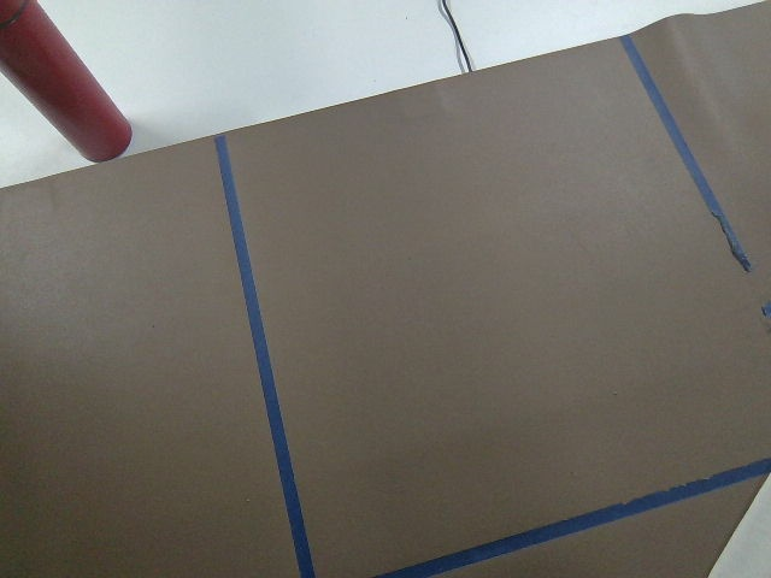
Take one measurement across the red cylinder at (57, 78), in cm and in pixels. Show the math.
Actual span ≈ 5.9 cm
Opposite edges: (30, 99), (81, 61)
Apparent span = √((81 - 30)² + (99 - 61)²) = 64 px
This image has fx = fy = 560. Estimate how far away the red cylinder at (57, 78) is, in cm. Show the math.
Distance = focal length × actual span / apparent span = 560 × 5.9 / 64 = 51.6 cm
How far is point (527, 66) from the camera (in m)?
0.534
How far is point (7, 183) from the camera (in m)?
0.607
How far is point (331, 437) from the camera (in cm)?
42.8
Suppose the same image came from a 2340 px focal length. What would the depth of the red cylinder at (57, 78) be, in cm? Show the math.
Distance = focal length × actual span / apparent span = 2340 × 5.9 / 64 = 215.7 cm
